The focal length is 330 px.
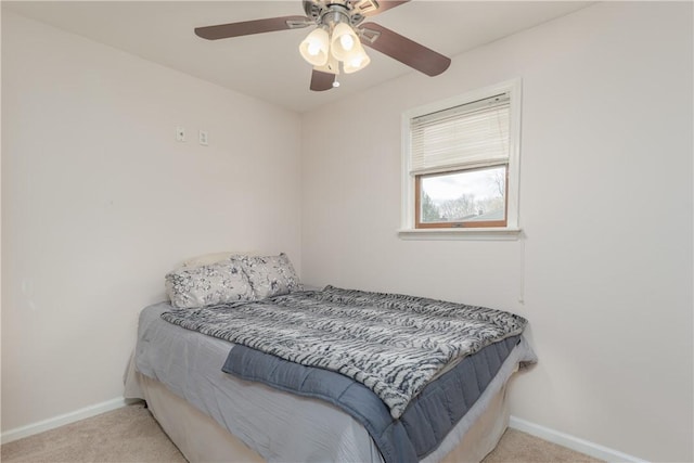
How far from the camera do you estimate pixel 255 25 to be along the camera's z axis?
146cm

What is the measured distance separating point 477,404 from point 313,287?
6.45 feet

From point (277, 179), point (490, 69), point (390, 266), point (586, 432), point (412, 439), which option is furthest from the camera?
point (277, 179)

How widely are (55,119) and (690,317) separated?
3597 millimetres

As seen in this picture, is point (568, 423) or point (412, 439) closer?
point (412, 439)

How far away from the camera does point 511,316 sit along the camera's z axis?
1971 mm

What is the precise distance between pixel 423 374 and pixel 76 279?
222 centimetres

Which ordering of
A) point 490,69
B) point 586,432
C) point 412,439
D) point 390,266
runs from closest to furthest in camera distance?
point 412,439 → point 586,432 → point 490,69 → point 390,266

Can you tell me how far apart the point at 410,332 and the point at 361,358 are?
492 mm

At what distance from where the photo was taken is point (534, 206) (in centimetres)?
202

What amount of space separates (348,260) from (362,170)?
0.82m

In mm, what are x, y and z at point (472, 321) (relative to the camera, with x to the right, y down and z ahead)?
(699, 502, 1862)

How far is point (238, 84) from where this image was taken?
280cm

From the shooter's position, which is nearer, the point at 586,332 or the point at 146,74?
the point at 586,332

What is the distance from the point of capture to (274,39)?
215 centimetres

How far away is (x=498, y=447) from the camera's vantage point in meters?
1.86

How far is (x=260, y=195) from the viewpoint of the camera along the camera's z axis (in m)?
3.15

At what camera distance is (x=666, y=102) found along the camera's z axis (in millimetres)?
1614

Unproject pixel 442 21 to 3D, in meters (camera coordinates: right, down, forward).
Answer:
(0.57, -1.25, 1.98)

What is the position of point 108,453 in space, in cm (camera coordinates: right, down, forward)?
(-127, 119, 179)

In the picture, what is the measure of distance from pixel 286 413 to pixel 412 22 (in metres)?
2.14

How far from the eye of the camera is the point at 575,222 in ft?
6.14

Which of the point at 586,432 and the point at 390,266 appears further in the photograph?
the point at 390,266
